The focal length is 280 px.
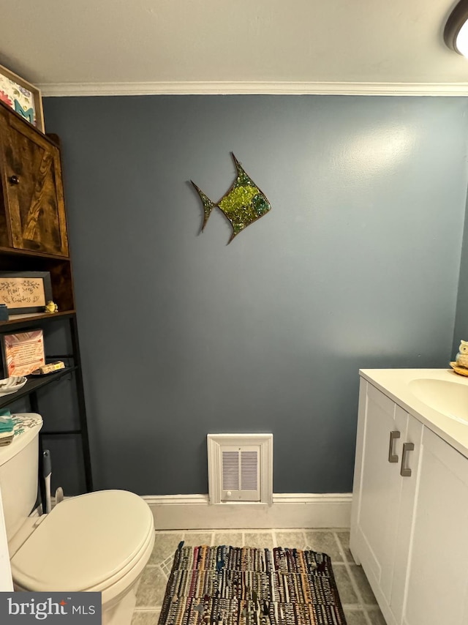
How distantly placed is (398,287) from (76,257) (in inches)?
63.2

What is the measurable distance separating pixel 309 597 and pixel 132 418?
1108mm

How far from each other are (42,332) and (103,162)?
0.84m

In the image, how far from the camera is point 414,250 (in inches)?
54.4

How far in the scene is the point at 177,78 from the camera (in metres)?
1.23

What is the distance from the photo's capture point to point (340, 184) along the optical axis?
134cm

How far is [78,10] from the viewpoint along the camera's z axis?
0.91 meters

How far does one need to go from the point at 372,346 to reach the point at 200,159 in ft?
4.11

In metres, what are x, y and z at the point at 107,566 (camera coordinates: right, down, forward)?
(-0.40, 0.79, 0.87)

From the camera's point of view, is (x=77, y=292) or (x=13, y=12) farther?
(x=77, y=292)

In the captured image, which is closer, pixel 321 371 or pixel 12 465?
pixel 12 465

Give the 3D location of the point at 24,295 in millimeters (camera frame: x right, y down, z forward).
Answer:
(-865, -71, 1156)

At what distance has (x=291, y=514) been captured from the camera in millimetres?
1523

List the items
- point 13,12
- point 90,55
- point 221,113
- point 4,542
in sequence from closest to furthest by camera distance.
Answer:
point 4,542 < point 13,12 < point 90,55 < point 221,113

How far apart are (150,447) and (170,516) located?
40cm

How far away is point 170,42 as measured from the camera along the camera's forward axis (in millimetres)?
1030

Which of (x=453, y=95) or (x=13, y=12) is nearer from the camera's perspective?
(x=13, y=12)

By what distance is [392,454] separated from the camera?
1005mm

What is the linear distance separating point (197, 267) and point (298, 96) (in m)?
0.91

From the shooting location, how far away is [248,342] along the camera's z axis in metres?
1.43

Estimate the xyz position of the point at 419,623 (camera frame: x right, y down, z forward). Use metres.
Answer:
(0.56, 0.93, 0.84)

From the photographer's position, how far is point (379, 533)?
3.58 ft

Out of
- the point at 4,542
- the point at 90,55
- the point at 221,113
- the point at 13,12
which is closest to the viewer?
the point at 4,542
